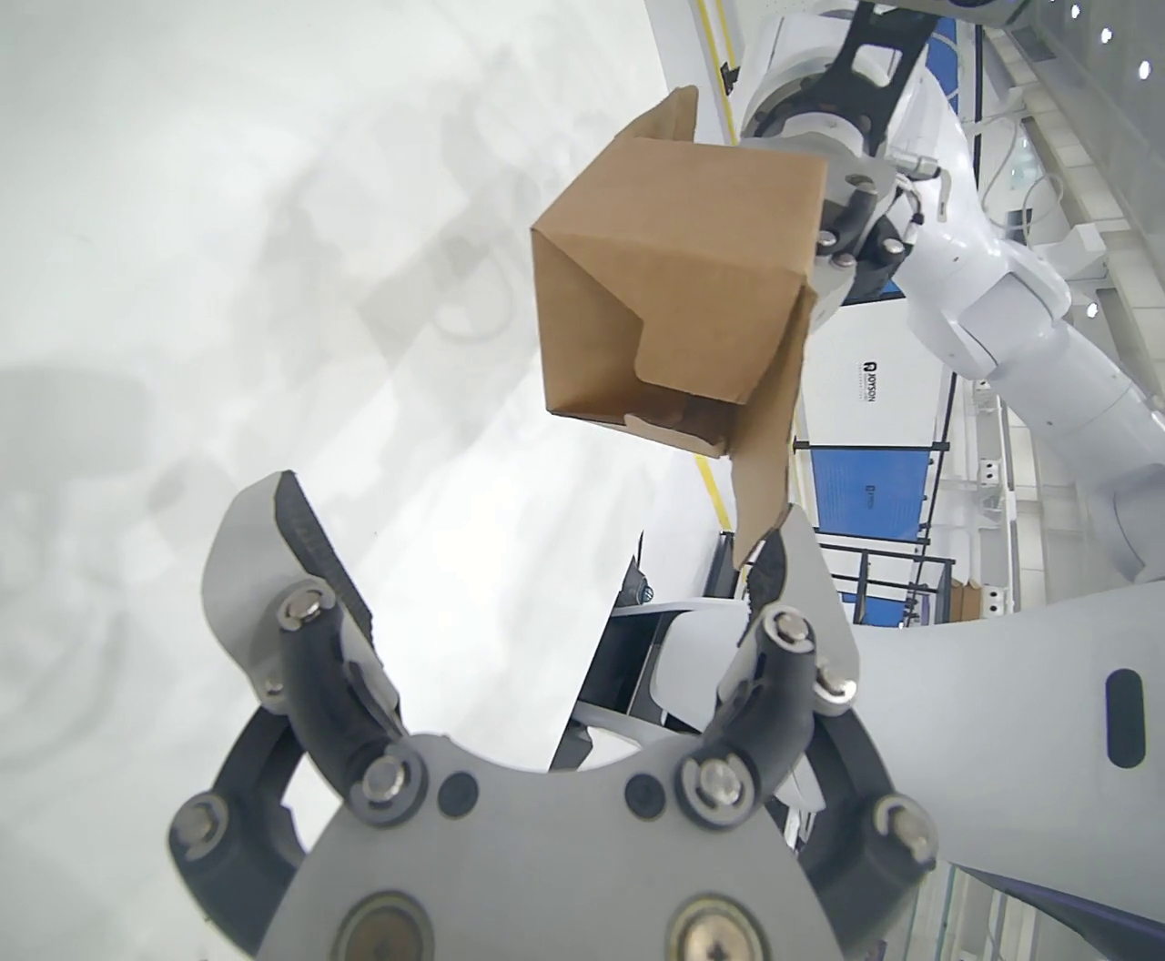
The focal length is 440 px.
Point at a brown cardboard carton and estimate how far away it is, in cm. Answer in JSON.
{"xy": [673, 261], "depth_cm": 11.5}
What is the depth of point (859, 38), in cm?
16.7
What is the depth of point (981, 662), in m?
0.363
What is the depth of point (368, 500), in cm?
23.1
